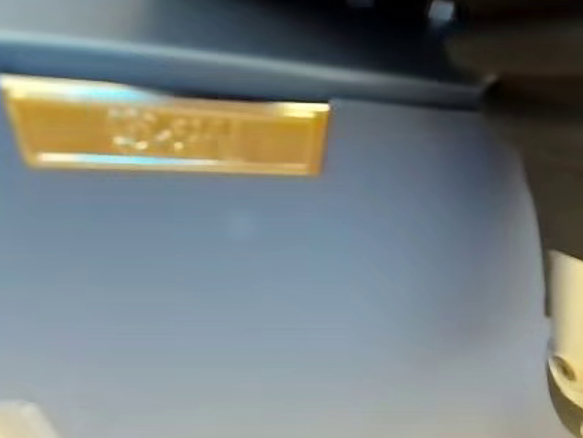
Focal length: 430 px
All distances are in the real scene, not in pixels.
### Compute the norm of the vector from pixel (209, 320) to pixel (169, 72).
6 centimetres

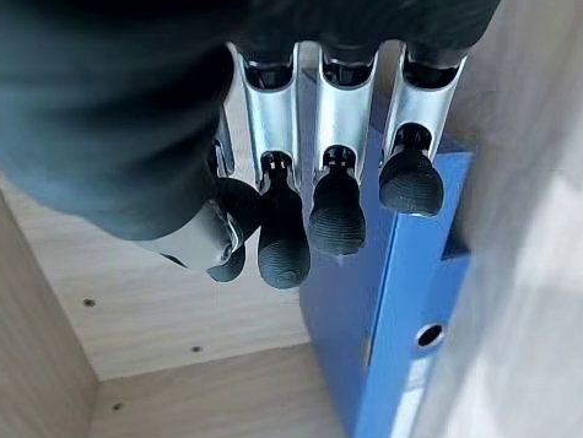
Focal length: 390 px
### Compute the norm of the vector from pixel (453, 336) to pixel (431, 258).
8 centimetres

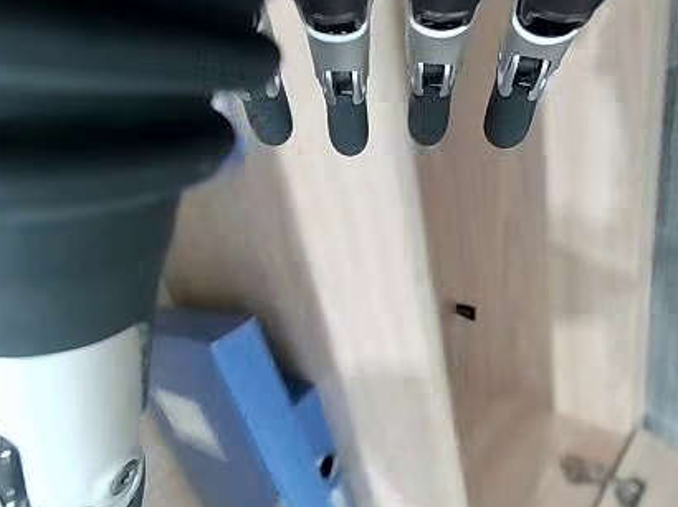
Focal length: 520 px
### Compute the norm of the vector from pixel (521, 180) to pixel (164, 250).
64 centimetres

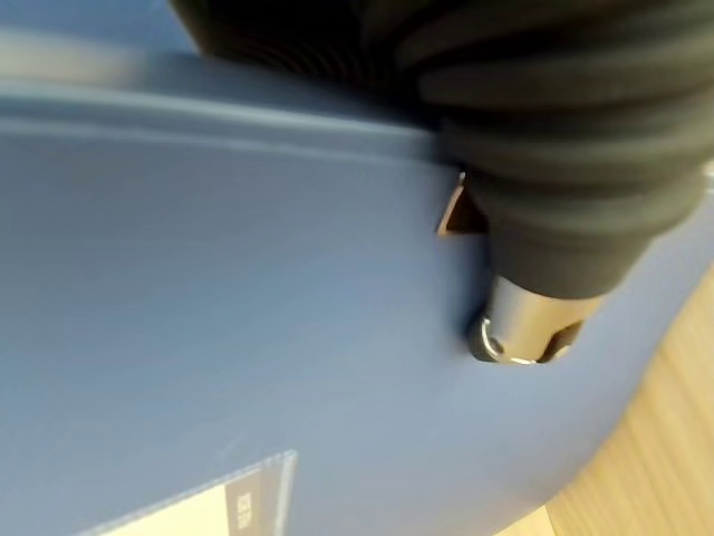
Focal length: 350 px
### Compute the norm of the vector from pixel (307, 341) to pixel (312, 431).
3 centimetres

